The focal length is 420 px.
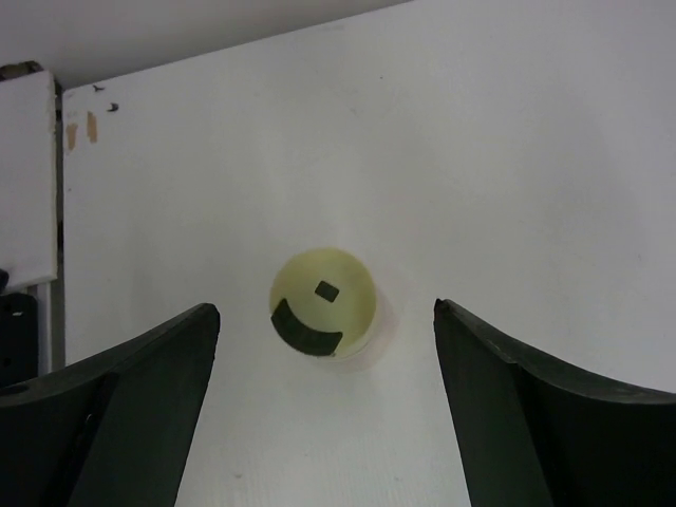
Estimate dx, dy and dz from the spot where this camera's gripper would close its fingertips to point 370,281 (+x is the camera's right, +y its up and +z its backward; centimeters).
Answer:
(1.8, 0.9, -2.6)

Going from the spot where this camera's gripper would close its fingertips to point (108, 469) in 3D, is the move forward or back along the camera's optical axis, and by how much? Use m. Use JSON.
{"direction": "back", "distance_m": 0.070}

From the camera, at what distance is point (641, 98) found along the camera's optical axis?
29.4 cm

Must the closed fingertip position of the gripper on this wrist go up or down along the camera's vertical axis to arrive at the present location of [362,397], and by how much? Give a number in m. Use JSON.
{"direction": "down", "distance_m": 0.070}

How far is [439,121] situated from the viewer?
1.011 feet

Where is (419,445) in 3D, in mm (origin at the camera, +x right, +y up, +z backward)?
(48, -115, -252)

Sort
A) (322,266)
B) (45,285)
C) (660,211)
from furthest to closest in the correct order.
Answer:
1. (45,285)
2. (660,211)
3. (322,266)

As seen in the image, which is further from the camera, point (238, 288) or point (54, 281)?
point (54, 281)

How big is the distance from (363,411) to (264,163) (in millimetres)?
191

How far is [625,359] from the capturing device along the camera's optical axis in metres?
0.25

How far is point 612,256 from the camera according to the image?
26.8 centimetres

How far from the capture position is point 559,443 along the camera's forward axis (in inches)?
2.51

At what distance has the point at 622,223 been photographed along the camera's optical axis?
27.3cm

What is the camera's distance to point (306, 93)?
1.079ft

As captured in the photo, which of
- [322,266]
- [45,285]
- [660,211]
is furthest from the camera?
[45,285]

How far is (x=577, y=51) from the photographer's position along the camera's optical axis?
0.31 metres

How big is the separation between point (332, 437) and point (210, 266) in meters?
0.14

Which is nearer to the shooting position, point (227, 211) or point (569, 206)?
point (569, 206)

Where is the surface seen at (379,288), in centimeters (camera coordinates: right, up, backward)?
(2.7, -2.2, -28.0)

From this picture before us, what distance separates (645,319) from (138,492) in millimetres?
286

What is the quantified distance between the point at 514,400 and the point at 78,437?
0.259 ft

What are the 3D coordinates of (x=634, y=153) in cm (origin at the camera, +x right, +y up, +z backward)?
(20.3, 7.1, -28.4)

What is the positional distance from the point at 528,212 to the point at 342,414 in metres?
0.18

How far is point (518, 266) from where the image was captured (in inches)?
10.76

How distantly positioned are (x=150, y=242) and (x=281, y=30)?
0.21 meters

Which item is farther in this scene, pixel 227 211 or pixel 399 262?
pixel 227 211

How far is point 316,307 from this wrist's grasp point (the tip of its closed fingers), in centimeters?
2.5
